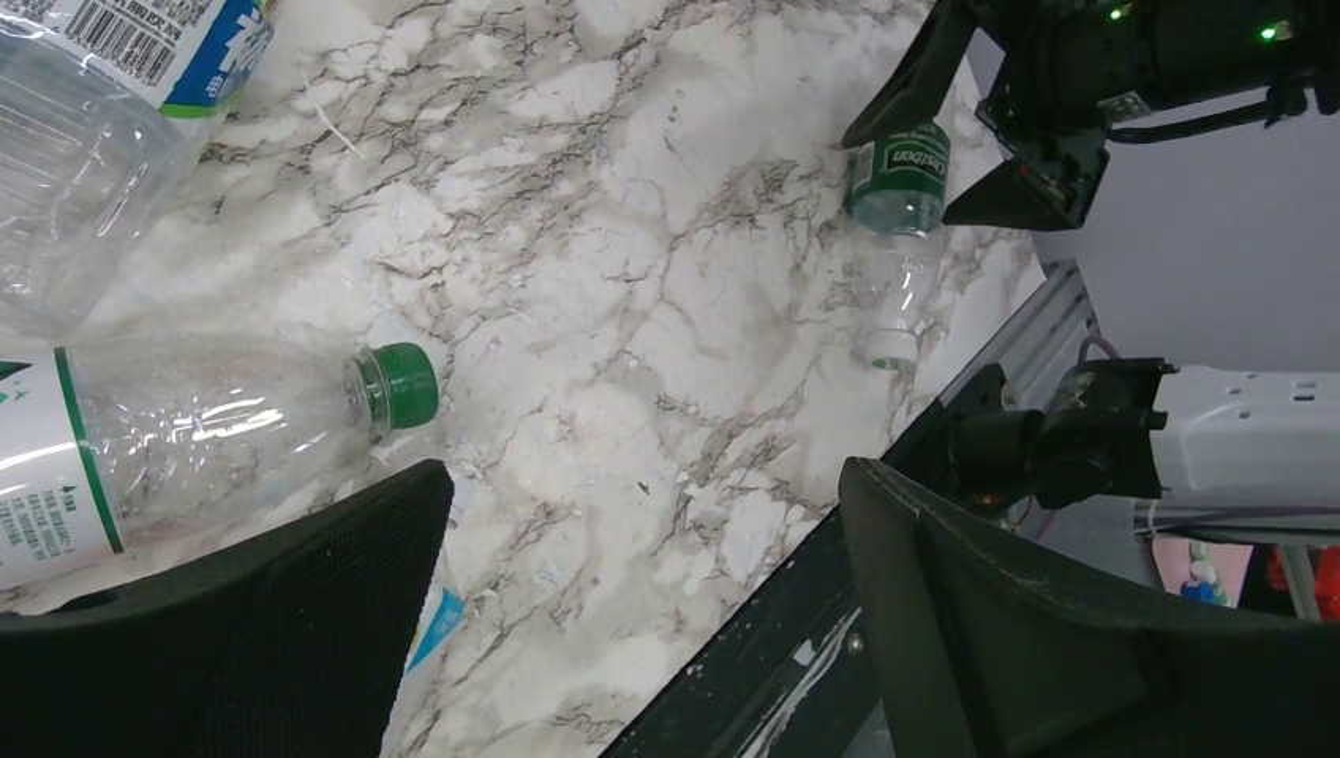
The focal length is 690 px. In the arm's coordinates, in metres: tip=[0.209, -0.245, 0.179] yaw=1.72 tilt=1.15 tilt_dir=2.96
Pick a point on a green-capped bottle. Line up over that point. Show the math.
Green-capped bottle: pixel (169, 430)
Where the gripper would land: (409, 487)
Gap right in the image: about -0.084 m
Gap up in the image: about 0.014 m
Image right, in the arm's axes = (cos(yaw), sin(yaw)) = (cos(1.72), sin(1.72)) = (-0.149, 0.989)
Image up, in the arm's axes = (-sin(yaw), cos(yaw)) = (-0.989, -0.149)
Move = gap right * image right + gap up * image up = -0.084 * (-0.149, 0.989) + 0.014 * (-0.989, -0.149) = (-0.001, -0.085) m
Goal = tip + move = (0.209, -0.245) + (-0.001, -0.085) = (0.208, -0.330) m
Length of the move = sqrt((-0.001)^2 + (-0.085)^2) = 0.085 m
Lined up to begin with (within 0.02 m)? 0.085 >= 0.02, so no
